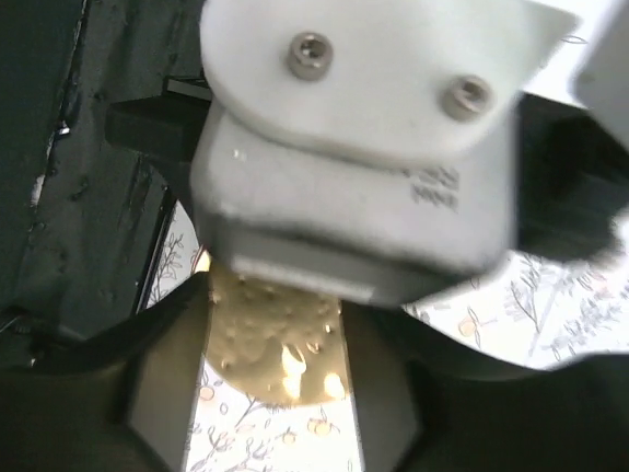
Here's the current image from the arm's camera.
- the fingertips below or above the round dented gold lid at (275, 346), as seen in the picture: above
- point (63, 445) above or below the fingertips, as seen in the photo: below
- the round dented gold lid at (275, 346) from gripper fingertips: 0.03 metres
